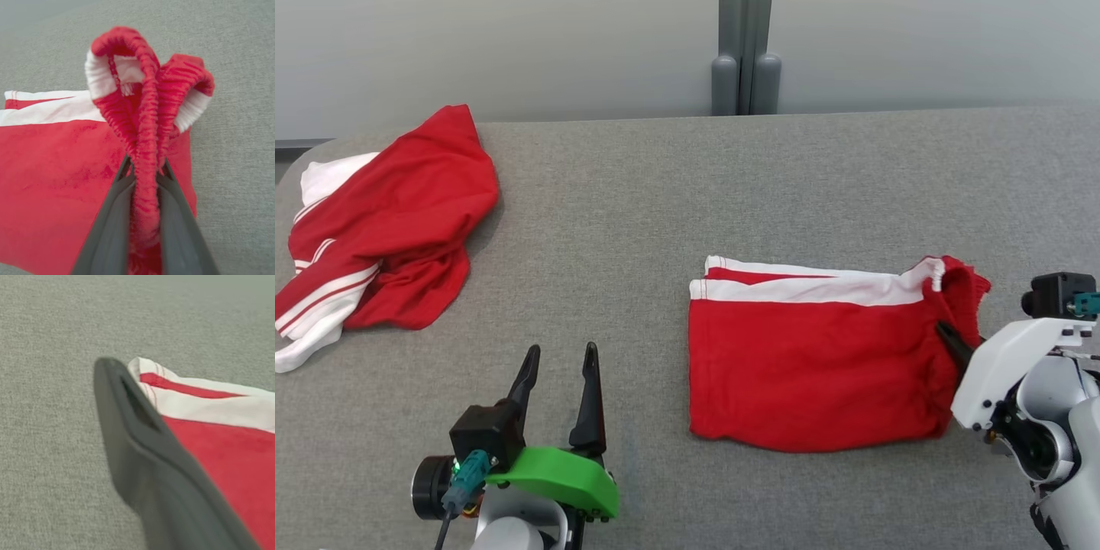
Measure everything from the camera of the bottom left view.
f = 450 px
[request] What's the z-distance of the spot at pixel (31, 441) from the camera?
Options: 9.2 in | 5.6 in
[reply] 9.2 in
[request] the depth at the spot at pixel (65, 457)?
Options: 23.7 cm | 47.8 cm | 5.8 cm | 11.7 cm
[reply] 23.7 cm
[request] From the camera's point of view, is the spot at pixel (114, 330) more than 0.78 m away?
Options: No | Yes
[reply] No
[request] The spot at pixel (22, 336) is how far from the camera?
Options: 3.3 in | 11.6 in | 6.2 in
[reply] 11.6 in
